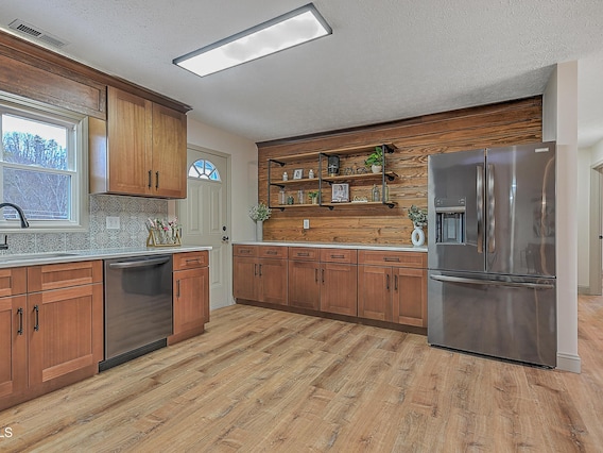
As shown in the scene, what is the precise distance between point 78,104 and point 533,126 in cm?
434

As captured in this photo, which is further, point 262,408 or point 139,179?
point 139,179

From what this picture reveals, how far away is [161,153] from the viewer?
3.42 meters

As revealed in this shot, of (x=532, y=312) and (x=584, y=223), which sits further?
(x=584, y=223)

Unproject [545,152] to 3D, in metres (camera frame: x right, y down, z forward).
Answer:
(1.95, -0.59, 2.74)

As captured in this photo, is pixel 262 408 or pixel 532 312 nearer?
pixel 262 408

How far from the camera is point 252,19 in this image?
216cm

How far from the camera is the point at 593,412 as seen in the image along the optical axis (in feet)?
6.93

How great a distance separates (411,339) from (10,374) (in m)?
3.22

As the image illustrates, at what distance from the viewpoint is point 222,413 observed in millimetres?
2070

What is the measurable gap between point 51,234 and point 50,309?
2.72 ft

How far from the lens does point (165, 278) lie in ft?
10.1

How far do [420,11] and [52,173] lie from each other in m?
3.08

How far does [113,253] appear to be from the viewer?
268 centimetres

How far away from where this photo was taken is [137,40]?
2391mm

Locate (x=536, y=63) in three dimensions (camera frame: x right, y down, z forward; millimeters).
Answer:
(1895, -1314, 2765)

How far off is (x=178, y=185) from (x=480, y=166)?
294cm

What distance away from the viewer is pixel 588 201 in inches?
215

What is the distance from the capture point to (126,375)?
2.56 m

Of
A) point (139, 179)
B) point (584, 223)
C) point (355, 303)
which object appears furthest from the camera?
point (584, 223)

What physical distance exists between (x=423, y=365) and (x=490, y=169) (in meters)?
1.75

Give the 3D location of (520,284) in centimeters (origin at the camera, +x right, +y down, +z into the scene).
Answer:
(182, 48, 285)

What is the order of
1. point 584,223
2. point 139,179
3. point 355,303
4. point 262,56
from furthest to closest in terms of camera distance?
point 584,223 > point 355,303 > point 139,179 > point 262,56
